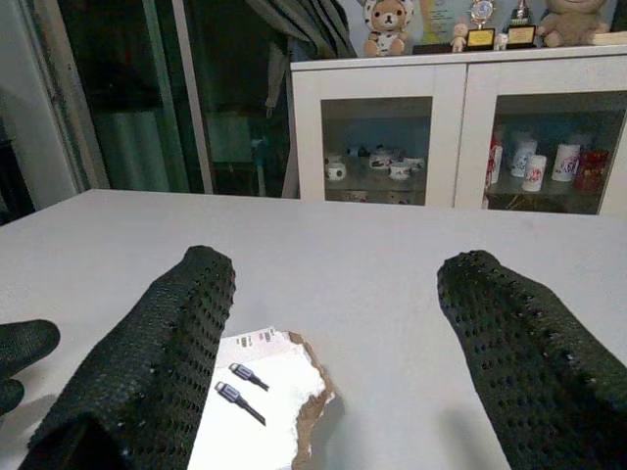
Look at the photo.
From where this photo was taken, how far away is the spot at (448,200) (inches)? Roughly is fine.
35 inches.
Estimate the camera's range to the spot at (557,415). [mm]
62 millimeters.
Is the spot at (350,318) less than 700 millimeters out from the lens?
Yes.
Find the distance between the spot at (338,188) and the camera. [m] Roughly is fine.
0.98 meters.
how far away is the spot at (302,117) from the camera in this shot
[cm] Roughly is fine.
90 centimeters.
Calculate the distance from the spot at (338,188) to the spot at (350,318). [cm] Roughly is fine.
70 centimeters.
